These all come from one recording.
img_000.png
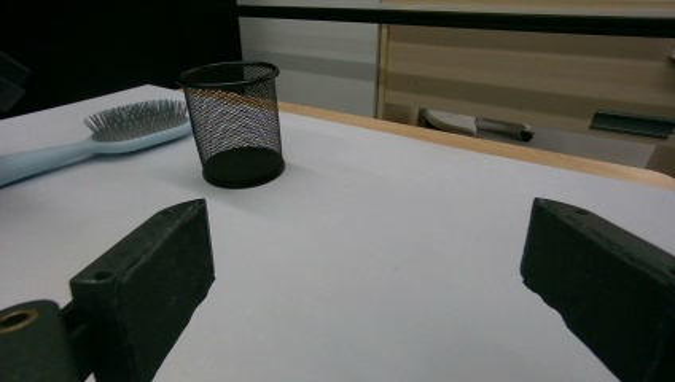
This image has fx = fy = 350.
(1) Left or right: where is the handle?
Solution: left
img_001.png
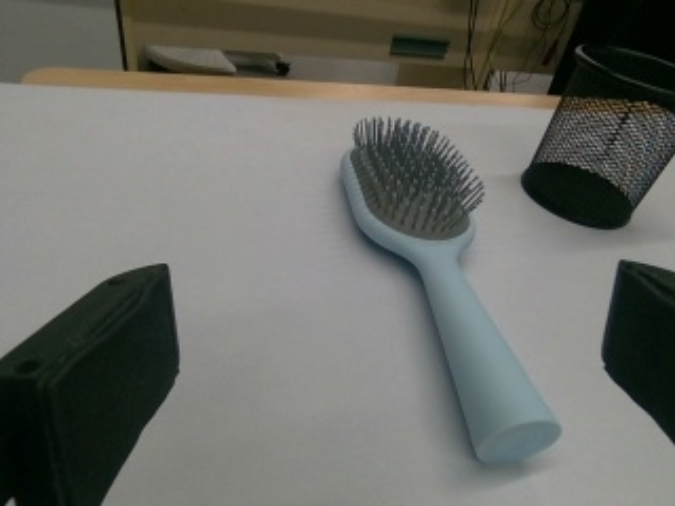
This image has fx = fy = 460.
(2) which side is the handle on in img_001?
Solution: right
